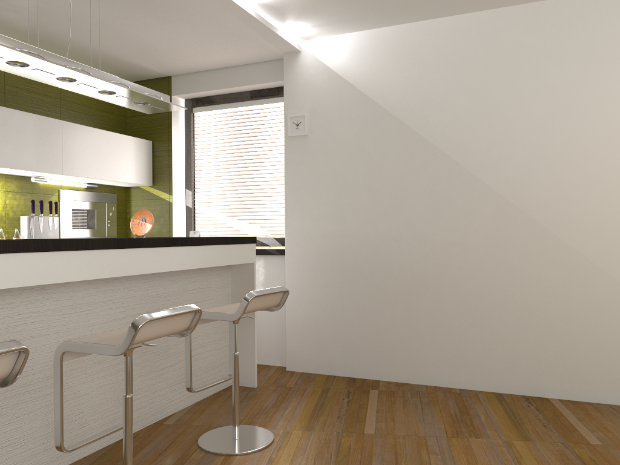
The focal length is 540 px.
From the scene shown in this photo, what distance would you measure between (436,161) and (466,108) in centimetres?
43

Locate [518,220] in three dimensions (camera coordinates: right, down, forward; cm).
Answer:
(147, -9, 379)

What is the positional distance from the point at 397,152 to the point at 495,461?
229 centimetres

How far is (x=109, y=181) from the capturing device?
15.6 feet

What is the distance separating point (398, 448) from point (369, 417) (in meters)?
0.50

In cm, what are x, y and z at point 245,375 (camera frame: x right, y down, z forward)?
(-49, 108, 406)

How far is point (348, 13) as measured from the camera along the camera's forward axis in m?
3.91

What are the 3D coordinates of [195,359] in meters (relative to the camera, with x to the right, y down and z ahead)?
(-0.78, 0.87, 3.69)

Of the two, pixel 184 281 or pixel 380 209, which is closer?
pixel 184 281

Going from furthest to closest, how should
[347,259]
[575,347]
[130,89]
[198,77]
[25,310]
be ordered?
1. [198,77]
2. [347,259]
3. [575,347]
4. [130,89]
5. [25,310]

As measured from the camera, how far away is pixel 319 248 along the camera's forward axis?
4.40m

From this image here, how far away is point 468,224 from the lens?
12.9 feet

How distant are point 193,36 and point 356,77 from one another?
1296 millimetres

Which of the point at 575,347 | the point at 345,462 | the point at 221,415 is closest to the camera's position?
the point at 345,462

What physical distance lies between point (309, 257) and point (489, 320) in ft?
4.85

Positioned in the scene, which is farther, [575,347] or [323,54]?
[323,54]

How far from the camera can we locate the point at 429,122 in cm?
404

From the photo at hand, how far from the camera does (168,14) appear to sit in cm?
369

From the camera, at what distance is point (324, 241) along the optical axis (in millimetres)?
4381

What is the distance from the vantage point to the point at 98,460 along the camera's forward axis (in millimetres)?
2745

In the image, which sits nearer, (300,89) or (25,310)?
(25,310)

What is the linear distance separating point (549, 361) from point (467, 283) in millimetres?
753

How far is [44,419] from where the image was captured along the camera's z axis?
2571 millimetres
